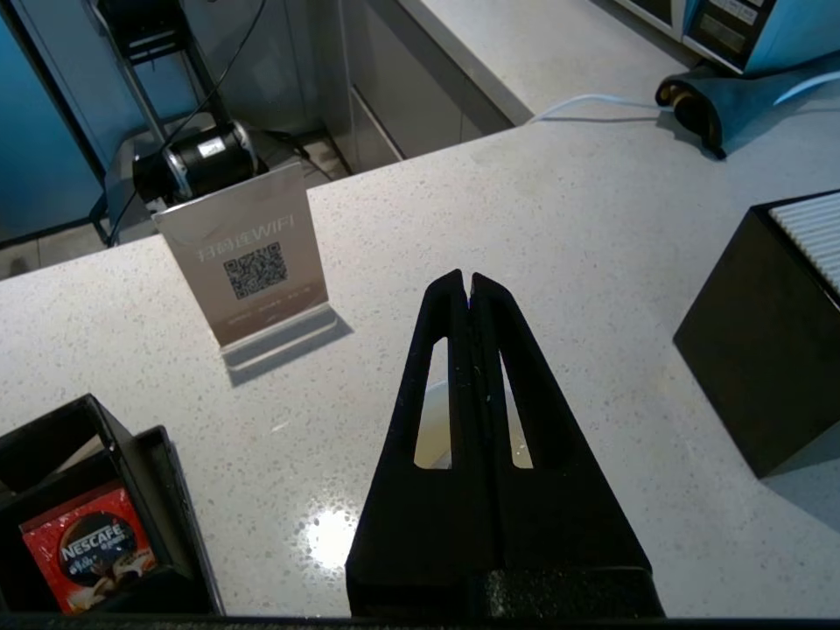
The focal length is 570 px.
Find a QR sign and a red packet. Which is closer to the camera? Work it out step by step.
QR sign: pixel (255, 269), depth ≈ 43.7 cm
Red packet: pixel (85, 539), depth ≈ 34.5 cm
Depths: 34.5 < 43.7
Closer to the camera: red packet
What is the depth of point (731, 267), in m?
0.40
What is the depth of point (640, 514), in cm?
40.9
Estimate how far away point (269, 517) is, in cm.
41.0
